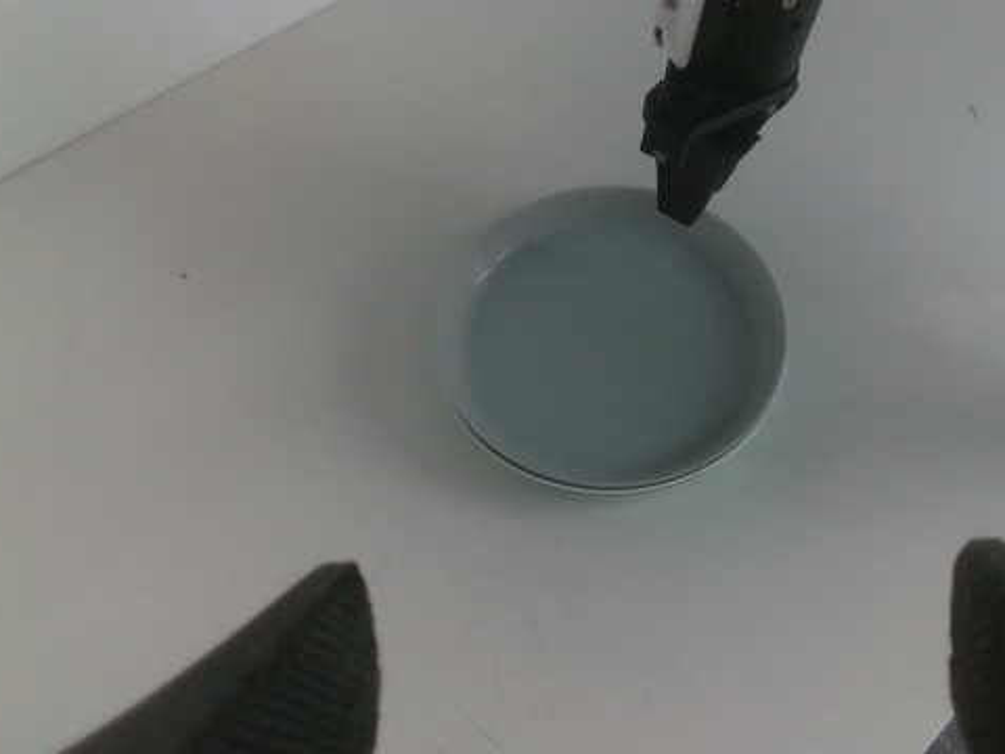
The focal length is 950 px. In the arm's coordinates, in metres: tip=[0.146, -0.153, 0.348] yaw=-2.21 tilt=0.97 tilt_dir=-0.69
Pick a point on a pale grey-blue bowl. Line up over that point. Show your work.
Pale grey-blue bowl: at (606, 334)
Going straight down, the gripper lands: below the image
Error right in the image ~ -0.002 m
Error up in the image ~ 0.284 m
Image right, in the arm's axes = (cos(yaw), sin(yaw)) = (cos(-2.21), sin(-2.21)) = (-0.597, -0.803)
Image up, in the arm's axes = (-sin(yaw), cos(yaw)) = (0.803, -0.597)
Move = error right * image right + error up * image up = -0.002 * (-0.597, -0.803) + 0.284 * (0.803, -0.597) = (0.229, -0.168) m
Target = tip + move = (0.146, -0.153) + (0.229, -0.168) = (0.375, -0.321) m
Distance to move = sqrt(0.229**2 + (-0.168)**2) = 0.284 m
Lined up before moving (within 0.02 m)? 0.284 >= 0.02, so no
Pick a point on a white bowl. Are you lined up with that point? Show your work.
White bowl: at (595, 482)
Going straight down, the gripper lands: below the image
Error right in the image ~ -0.007 m
Error up in the image ~ 0.183 m
Image right, in the arm's axes = (cos(yaw), sin(yaw)) = (cos(-2.21), sin(-2.21)) = (-0.597, -0.803)
Image up, in the arm's axes = (-sin(yaw), cos(yaw)) = (0.803, -0.597)
Move = error right * image right + error up * image up = -0.007 * (-0.597, -0.803) + 0.183 * (0.803, -0.597) = (0.151, -0.104) m
Target = tip + move = (0.146, -0.153) + (0.151, -0.104) = (0.297, -0.257) m
Distance to move = sqrt(0.151**2 + (-0.104)**2) = 0.183 m
Lined up (within 0.02 m)? 0.183 >= 0.02, so no
